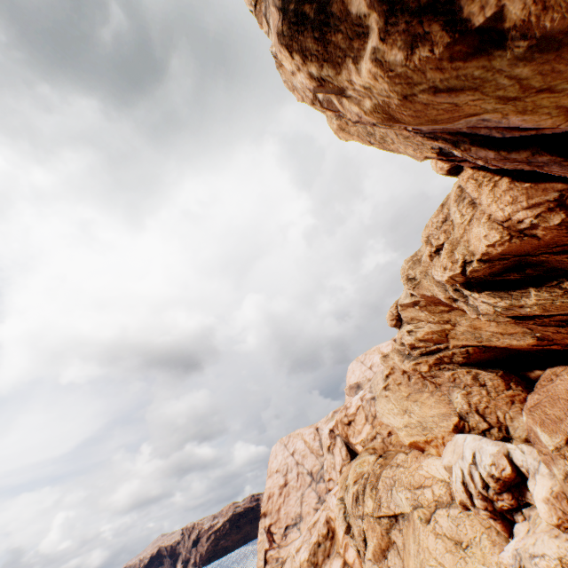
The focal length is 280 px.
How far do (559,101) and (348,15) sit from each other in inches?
158

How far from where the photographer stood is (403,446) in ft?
172

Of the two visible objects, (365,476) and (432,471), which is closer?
(432,471)

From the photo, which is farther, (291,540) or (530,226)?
(291,540)

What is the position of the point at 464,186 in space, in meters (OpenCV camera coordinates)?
(12.17, -6.55, 19.14)

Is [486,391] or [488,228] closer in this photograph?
[488,228]

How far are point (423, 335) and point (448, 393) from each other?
30.5ft

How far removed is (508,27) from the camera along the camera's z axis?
12.7ft

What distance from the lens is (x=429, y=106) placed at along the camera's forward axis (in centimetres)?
515

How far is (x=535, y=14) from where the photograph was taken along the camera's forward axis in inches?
144

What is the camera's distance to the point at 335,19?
561 centimetres

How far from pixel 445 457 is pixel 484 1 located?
1781 inches

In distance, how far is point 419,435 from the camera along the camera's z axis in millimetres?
44094

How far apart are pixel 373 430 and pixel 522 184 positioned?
5590 cm

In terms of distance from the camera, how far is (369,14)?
16.6 feet

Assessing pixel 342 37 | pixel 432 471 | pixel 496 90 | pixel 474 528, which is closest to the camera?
pixel 496 90

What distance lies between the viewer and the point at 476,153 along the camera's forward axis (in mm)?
9539

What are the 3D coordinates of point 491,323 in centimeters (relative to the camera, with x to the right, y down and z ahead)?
(2105, 401, 2884)

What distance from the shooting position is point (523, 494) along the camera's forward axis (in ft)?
98.2

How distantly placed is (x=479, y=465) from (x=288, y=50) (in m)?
42.0

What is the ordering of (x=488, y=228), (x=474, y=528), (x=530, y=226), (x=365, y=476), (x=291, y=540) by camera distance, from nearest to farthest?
(x=530, y=226) < (x=488, y=228) < (x=474, y=528) < (x=365, y=476) < (x=291, y=540)

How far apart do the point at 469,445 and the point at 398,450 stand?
22.1 m

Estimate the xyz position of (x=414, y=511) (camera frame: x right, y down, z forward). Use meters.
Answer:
(17.98, 31.49, 39.28)
